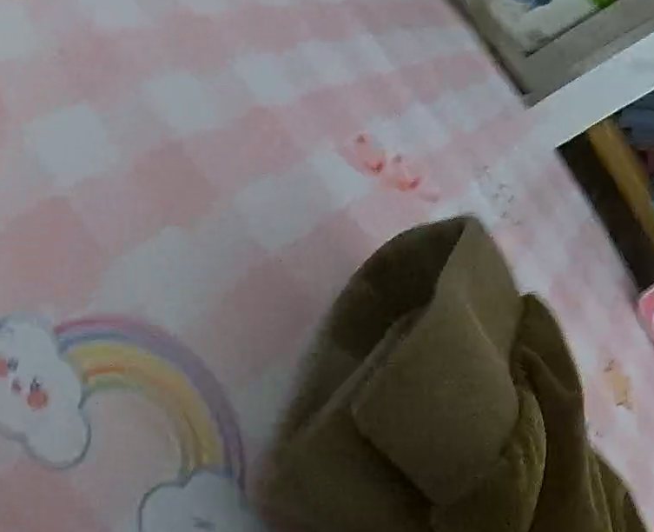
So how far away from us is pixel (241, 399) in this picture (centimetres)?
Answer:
18.0 cm.
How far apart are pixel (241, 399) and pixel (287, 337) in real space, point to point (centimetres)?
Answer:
3.1 cm.
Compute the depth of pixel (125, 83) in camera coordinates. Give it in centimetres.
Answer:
20.9 cm.
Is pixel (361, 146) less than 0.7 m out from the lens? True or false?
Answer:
True.
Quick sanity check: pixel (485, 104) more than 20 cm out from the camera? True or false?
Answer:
True.
